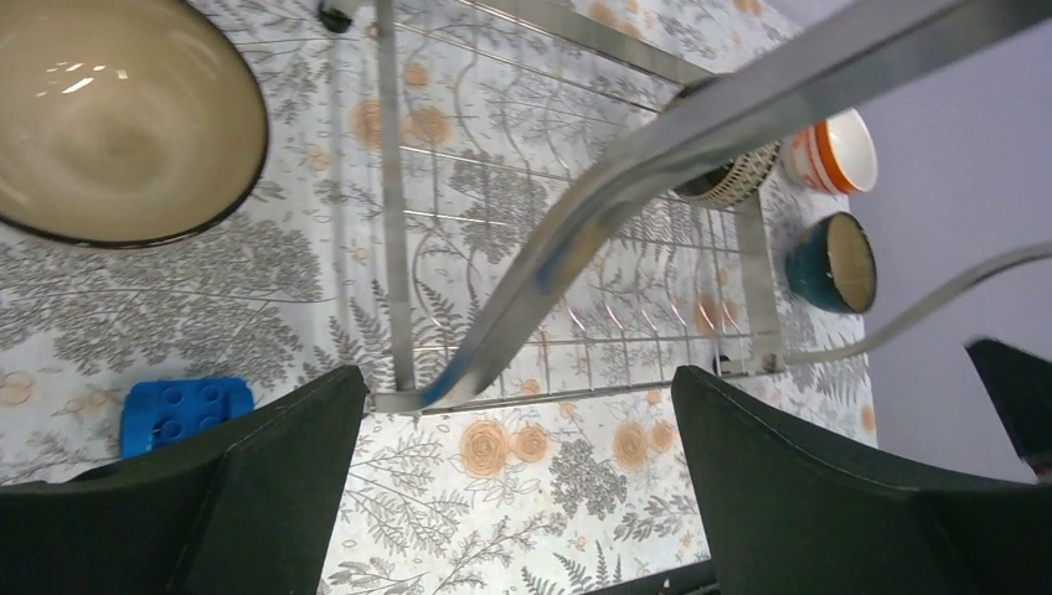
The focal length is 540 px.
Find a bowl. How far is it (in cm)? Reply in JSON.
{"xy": [830, 151], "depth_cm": 62.0}
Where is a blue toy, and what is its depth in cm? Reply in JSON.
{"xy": [173, 408], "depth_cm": 25.8}
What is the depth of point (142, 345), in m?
0.273
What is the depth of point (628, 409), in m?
0.468
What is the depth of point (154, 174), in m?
0.283
